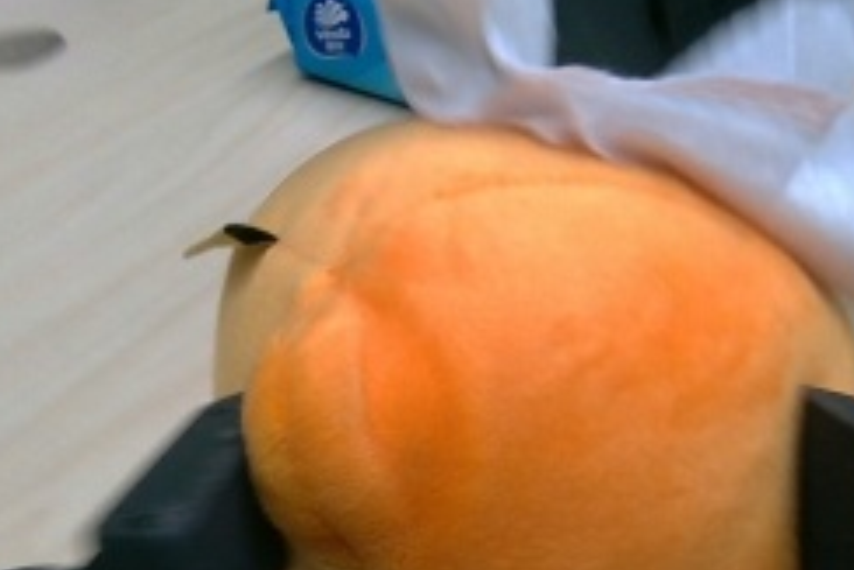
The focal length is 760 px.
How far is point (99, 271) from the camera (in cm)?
27.4
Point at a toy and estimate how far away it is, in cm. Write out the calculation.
Position in the image: (537, 403)
Edges: (250, 461), (789, 461)
Size in the image = 789 − 250 = 539 px
Physical size ≈ 5.9 cm
Depth = focal length × physical size ÷ size in the image = 760 × 5.9 ÷ 539 = 8.3 cm
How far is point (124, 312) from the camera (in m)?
0.259
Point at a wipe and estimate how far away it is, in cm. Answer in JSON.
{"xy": [712, 124], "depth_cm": 10.5}
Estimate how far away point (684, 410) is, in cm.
8.0
